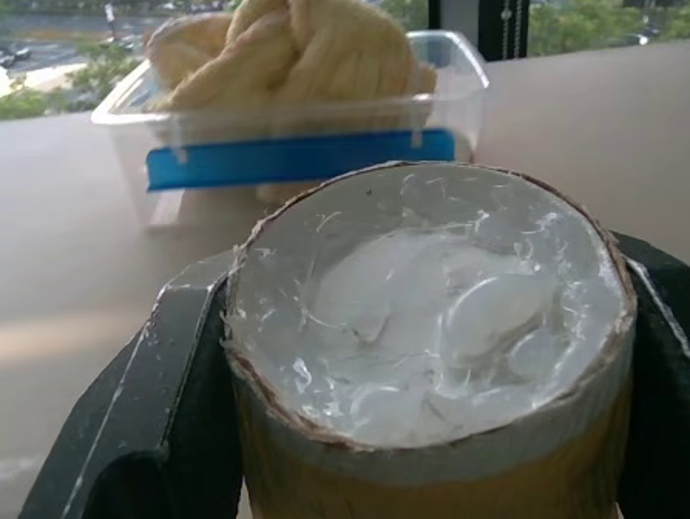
The estimated depth of the spot at pixel column 449, row 179 from the camera is 88 millimeters.
The direct distance between the spot at pixel column 294, row 351 and the spot at pixel column 630, row 386 works out to 38 millimeters.
The camera is separated from the spot at pixel column 629, row 300 by 68 millimeters.
The camera sees the spot at pixel column 621, row 402 at a depth of 67 millimeters.
